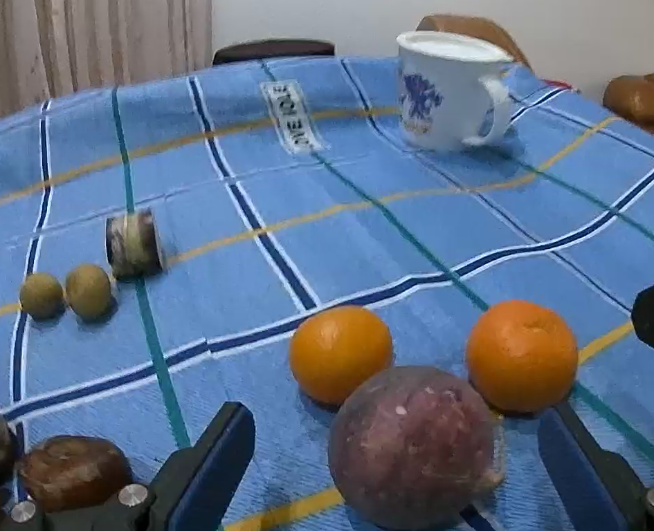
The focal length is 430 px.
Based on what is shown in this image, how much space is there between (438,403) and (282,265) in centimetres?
13.4

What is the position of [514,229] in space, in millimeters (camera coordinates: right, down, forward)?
(122, -25, 259)

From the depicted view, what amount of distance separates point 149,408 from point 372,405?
9.8 centimetres

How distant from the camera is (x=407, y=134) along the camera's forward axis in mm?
375

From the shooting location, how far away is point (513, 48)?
3.757 feet

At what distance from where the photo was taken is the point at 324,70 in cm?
40.0

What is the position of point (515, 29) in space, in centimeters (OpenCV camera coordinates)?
(103.9, -141.6, 203.9)

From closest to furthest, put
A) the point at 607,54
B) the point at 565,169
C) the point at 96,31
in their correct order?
1. the point at 565,169
2. the point at 96,31
3. the point at 607,54

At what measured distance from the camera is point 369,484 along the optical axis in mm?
99

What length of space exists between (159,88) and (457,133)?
27.5 centimetres

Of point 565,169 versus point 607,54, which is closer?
point 565,169

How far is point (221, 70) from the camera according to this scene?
379 millimetres

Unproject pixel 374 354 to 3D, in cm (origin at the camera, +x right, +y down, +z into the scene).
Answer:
(1.7, 3.2, 14.9)

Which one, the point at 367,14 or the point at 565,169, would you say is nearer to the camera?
the point at 565,169

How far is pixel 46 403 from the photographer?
152 millimetres

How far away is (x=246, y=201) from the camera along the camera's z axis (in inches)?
11.10

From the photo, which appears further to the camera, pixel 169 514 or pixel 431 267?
pixel 431 267

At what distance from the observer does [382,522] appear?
0.337 ft

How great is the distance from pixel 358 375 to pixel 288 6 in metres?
2.58

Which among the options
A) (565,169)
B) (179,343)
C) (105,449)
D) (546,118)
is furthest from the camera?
(546,118)

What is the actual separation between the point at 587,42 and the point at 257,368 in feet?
9.08

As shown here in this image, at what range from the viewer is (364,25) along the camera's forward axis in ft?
7.24

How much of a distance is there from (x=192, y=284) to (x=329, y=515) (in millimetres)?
136
